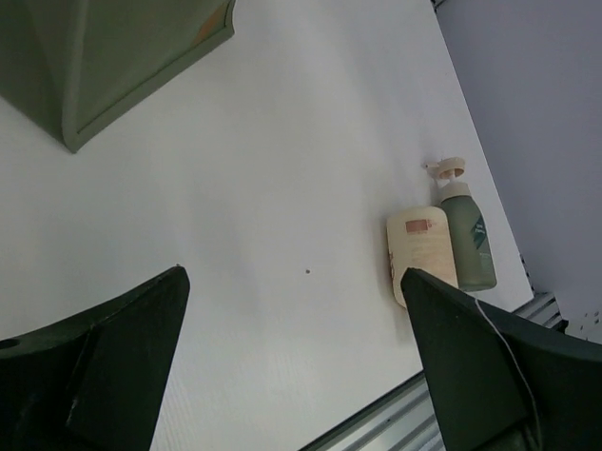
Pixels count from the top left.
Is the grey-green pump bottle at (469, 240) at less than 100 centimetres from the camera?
yes
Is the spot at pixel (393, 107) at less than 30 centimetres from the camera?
no
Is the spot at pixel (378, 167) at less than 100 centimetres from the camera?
yes
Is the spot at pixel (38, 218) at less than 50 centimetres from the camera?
yes
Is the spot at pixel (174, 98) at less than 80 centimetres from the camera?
yes
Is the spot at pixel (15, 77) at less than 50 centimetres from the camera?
yes
